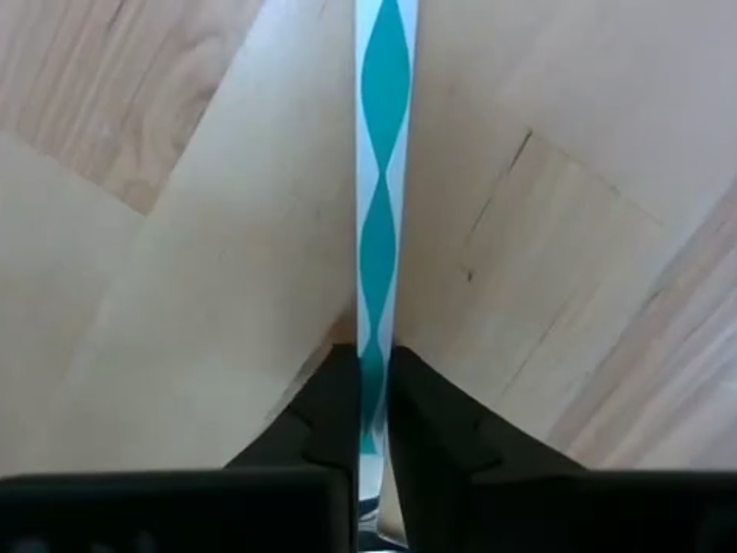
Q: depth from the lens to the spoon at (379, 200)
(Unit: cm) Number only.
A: 9.6
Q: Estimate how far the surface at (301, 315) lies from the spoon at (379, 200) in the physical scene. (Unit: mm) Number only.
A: 30
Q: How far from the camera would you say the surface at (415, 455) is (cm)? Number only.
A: 7.5
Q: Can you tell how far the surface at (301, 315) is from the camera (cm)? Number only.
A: 10.6
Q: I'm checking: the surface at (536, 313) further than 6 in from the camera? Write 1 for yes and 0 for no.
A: 0
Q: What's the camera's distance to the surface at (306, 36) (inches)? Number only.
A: 3.6
